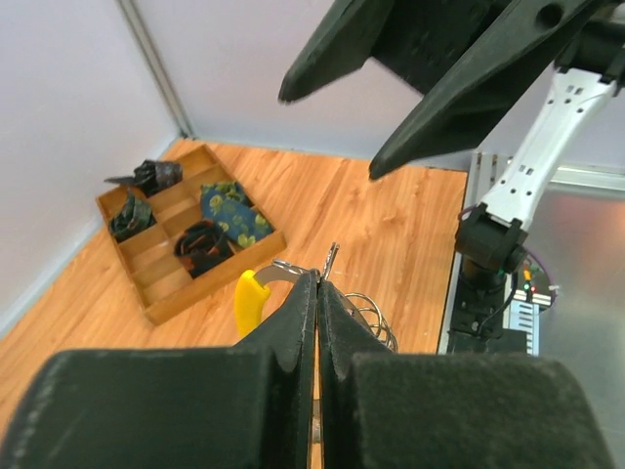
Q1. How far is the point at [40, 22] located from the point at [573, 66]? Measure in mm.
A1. I'd say 828 mm.

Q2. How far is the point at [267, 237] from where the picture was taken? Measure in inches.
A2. Close to 25.9 in.

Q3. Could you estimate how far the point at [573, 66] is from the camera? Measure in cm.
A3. Roughly 44.9 cm.

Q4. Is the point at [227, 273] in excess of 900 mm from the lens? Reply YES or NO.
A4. NO

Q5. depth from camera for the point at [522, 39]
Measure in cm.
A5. The point at [522, 39] sits about 13.2 cm away.

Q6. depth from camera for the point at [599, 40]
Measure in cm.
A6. About 42.9 cm.

